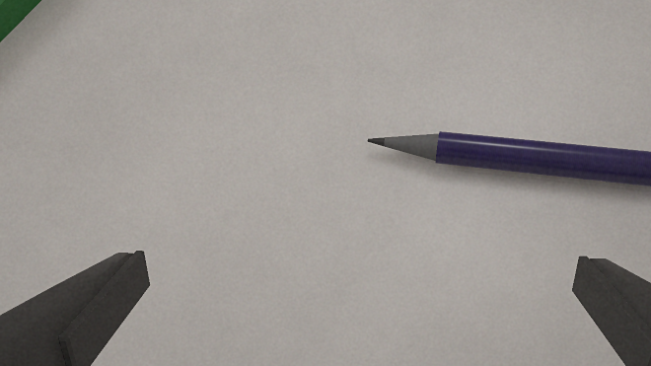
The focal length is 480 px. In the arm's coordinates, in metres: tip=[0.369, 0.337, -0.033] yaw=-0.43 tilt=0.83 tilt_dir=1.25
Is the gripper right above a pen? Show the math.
Pen: at (548, 158)
Spot straight below the gripper: (379, 315)
Offset right in the image ≈ 0.054 m
Offset up in the image ≈ 0.046 m
Image right, in the arm's axes = (cos(yaw), sin(yaw)) = (cos(-0.43), sin(-0.43)) = (0.909, -0.417)
Image up, in the arm's axes = (-sin(yaw), cos(yaw)) = (0.417, 0.909)
Move = offset right * image right + offset up * image up = 0.054 * (0.909, -0.417) + 0.046 * (0.417, 0.909) = (0.068, 0.019) m
New position = tip + move = (0.369, 0.337) + (0.068, 0.019) = (0.437, 0.356) m
Length of the move = sqrt(0.068^2 + 0.019^2) = 0.071 m
Lined up (within 0.02 m)? 0.071 >= 0.02, so no
